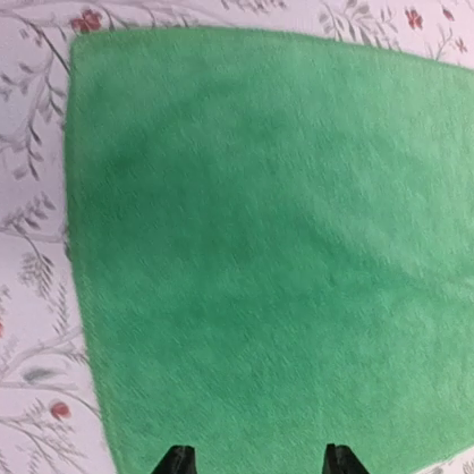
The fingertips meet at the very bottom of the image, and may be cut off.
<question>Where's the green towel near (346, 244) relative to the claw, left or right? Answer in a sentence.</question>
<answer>To center on the green towel near (346, 244), the arm must translate right.</answer>
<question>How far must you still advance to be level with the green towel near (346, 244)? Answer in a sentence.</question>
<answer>The gripper's remaining advance to be level with the green towel near (346, 244) is 13.2 centimetres.</answer>
